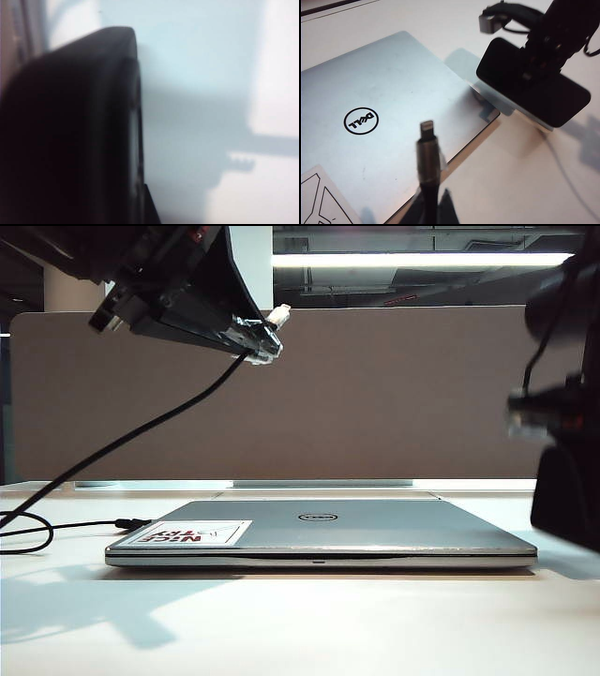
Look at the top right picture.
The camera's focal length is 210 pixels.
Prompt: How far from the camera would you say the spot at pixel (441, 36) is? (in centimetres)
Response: 42.3 centimetres

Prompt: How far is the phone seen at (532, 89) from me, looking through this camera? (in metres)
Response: 0.313 metres

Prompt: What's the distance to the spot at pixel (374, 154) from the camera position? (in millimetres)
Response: 248 millimetres

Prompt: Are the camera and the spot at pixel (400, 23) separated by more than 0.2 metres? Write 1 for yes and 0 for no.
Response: 1

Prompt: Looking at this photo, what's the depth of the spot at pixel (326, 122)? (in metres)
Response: 0.257 metres

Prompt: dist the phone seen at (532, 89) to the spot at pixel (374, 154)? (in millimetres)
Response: 233 millimetres

